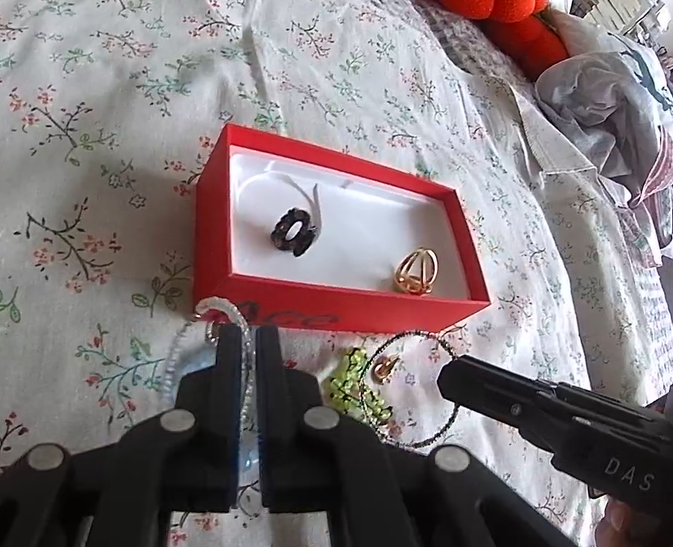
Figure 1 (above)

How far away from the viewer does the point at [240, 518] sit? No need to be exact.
18 centimetres
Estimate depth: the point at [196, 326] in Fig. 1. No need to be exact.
22 centimetres
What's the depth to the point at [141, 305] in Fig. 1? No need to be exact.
20 centimetres
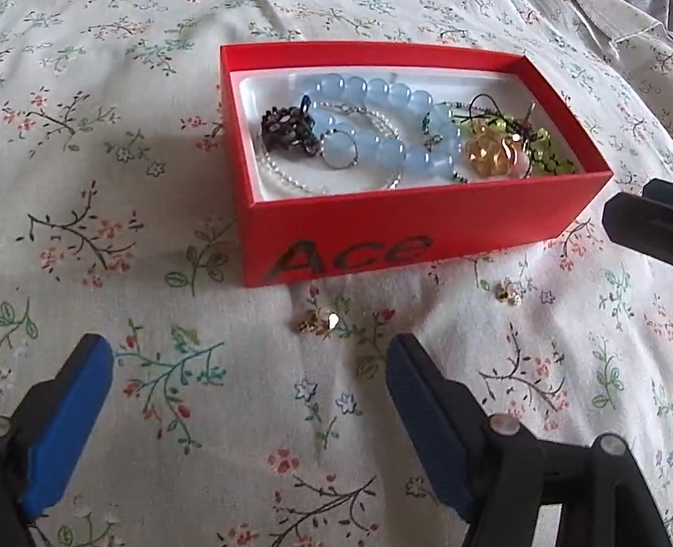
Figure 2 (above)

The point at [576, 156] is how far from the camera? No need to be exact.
19 centimetres
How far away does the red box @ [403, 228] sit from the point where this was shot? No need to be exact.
16 centimetres
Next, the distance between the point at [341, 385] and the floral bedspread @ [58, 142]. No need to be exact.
18 centimetres
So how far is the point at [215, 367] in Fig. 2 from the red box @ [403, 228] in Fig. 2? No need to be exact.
9 centimetres
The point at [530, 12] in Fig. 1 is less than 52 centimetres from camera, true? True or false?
false
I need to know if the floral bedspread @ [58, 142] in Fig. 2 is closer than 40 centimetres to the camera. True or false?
true
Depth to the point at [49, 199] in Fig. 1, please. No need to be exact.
18 centimetres
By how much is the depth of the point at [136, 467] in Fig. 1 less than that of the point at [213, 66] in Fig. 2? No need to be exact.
16 centimetres
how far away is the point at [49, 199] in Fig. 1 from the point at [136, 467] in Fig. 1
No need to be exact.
18 centimetres
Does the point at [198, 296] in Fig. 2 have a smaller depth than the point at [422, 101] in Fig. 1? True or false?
true
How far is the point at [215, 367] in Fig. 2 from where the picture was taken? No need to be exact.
16 centimetres
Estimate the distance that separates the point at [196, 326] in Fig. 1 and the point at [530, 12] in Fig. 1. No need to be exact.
92 centimetres
